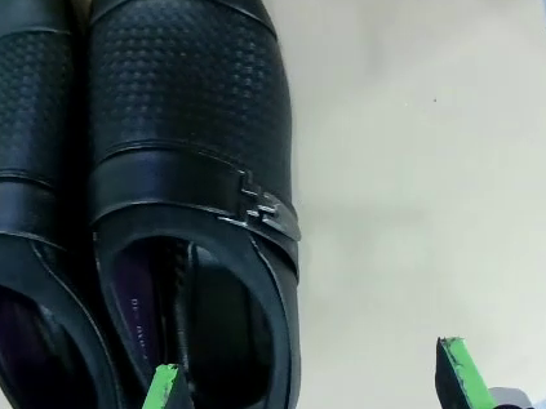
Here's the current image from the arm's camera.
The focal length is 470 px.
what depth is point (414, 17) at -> roughly 213 mm
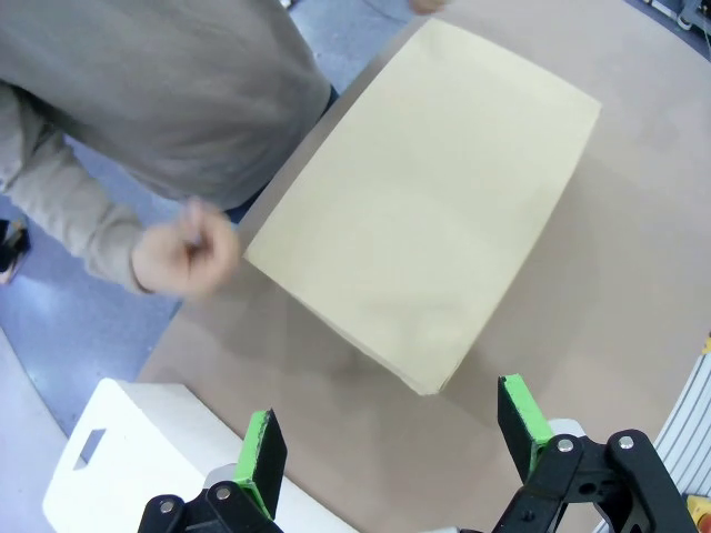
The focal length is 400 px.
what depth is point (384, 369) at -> roughly 445 mm
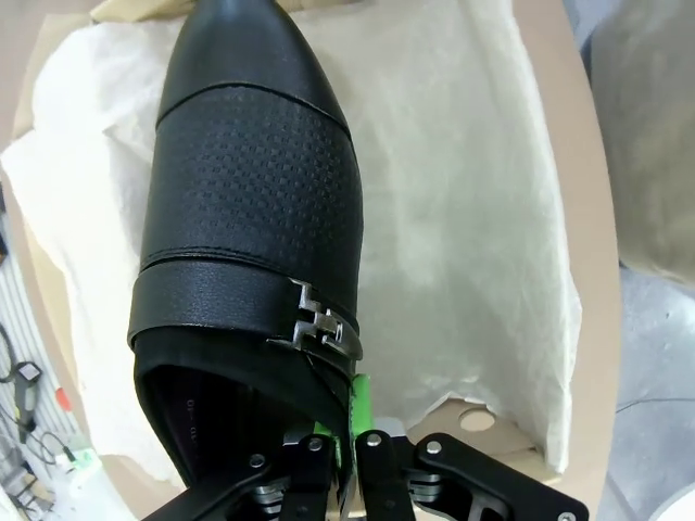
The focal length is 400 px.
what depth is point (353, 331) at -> roughly 109 mm
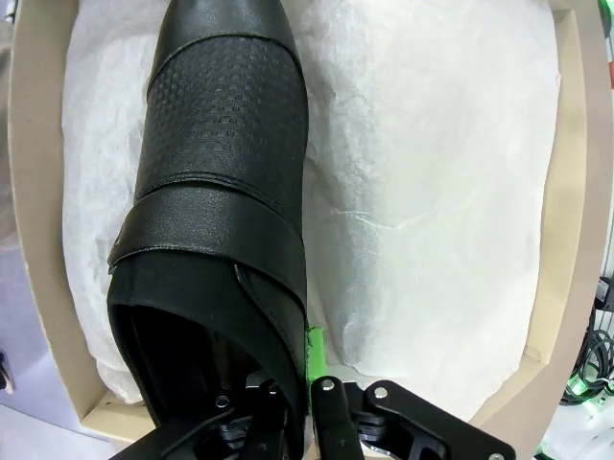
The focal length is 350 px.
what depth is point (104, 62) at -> roughly 160 mm
